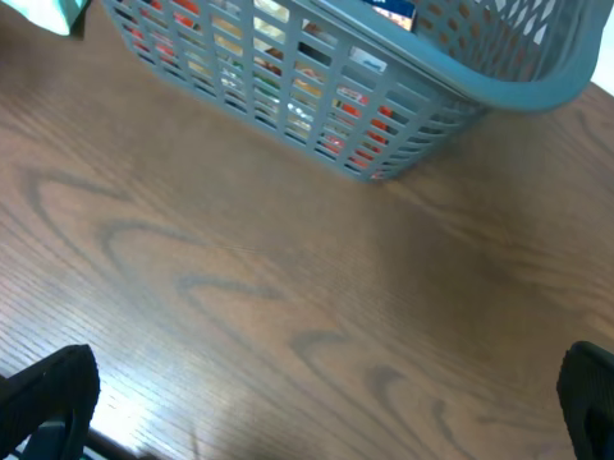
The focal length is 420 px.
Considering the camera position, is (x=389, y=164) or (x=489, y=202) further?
(x=489, y=202)

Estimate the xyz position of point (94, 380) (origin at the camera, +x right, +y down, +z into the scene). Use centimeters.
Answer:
(-5.0, 3.5, 10.0)

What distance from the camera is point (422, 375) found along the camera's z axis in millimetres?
456

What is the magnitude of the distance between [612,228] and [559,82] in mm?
419

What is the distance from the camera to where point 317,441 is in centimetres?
42.6

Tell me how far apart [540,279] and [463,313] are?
0.119 m

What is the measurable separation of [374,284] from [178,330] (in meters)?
0.216

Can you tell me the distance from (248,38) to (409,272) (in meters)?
0.307

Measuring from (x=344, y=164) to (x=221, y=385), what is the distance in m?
0.264

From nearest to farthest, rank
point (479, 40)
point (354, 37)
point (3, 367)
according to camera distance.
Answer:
point (354, 37)
point (3, 367)
point (479, 40)

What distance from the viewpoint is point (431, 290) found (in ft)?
1.582

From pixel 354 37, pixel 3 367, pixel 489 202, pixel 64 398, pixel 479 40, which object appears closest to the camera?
pixel 64 398

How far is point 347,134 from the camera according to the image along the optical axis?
38.6 cm

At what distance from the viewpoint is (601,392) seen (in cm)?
7.8

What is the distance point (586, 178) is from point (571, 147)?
4.9 centimetres

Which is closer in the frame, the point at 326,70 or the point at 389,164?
the point at 326,70

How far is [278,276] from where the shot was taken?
0.461 m

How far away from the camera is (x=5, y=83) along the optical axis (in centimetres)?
47.1

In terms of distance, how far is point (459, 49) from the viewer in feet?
1.623

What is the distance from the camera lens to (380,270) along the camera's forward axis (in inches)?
18.89

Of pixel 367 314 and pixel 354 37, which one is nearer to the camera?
pixel 354 37

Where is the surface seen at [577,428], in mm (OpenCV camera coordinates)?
(59, 43, 86)

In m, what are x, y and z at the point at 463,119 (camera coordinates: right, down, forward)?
(0.112, -0.079, 0.290)
